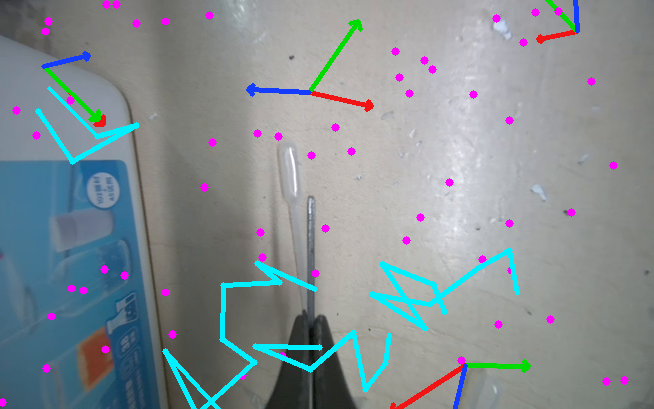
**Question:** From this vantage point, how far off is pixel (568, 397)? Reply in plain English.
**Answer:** Pixel (568, 397) appears at a camera distance of 134 mm.

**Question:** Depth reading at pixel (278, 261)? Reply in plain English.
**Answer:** Pixel (278, 261) has a depth from the camera of 151 mm.

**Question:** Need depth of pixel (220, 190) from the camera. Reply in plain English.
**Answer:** The range from the camera to pixel (220, 190) is 150 mm.

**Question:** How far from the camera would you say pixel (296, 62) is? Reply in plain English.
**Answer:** The camera is separated from pixel (296, 62) by 131 mm.

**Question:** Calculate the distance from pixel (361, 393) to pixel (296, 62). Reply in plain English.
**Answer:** Going straight from pixel (361, 393) to pixel (296, 62) covers 203 mm.

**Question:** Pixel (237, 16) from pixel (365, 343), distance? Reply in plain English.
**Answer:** Pixel (237, 16) and pixel (365, 343) sit about 203 mm from each other.

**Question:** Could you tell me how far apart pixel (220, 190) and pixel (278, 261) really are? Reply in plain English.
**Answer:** Pixel (278, 261) lies at a distance from pixel (220, 190) of about 57 mm.

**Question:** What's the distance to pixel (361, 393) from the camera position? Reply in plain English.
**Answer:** Pixel (361, 393) has a depth from the camera of 156 mm.

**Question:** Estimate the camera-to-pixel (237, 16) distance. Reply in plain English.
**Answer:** The camera sees pixel (237, 16) at a depth of 132 mm.

